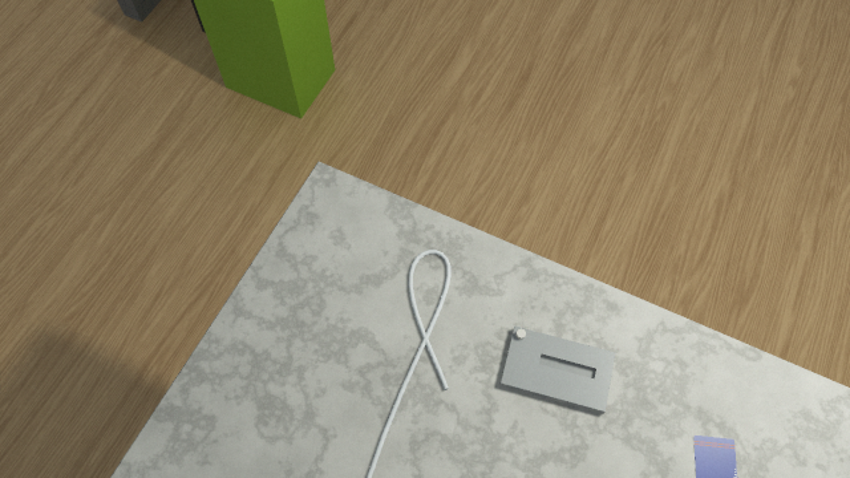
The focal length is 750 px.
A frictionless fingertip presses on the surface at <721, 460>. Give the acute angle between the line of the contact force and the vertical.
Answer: 0 deg
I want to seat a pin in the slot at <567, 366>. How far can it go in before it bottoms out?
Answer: 8 mm
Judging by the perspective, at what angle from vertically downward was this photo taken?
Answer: 27 deg
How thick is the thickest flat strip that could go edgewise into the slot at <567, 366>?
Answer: 16 mm
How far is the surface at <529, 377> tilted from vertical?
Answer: 90 deg
